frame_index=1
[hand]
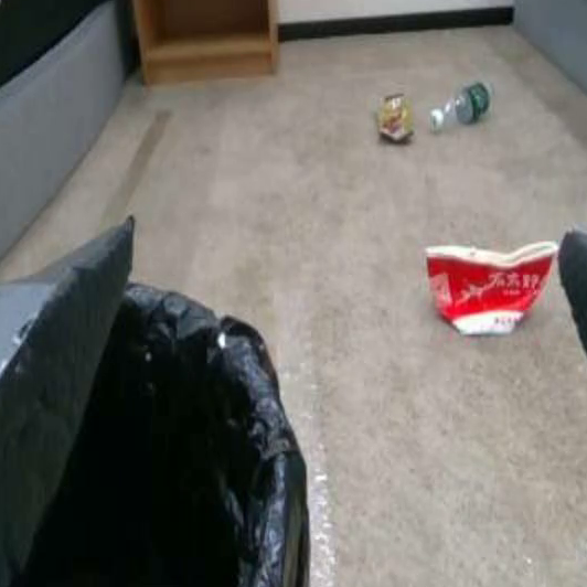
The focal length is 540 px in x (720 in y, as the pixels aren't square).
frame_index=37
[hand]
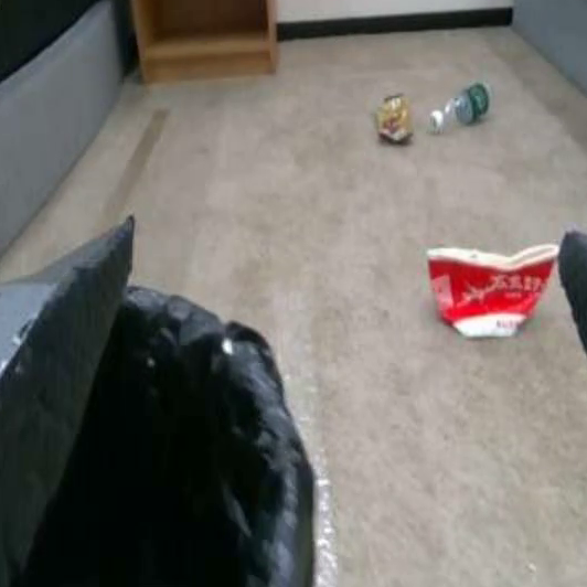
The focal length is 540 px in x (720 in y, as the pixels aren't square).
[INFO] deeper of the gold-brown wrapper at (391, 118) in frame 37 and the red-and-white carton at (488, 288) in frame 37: gold-brown wrapper
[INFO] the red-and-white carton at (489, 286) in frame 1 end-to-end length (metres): 0.15
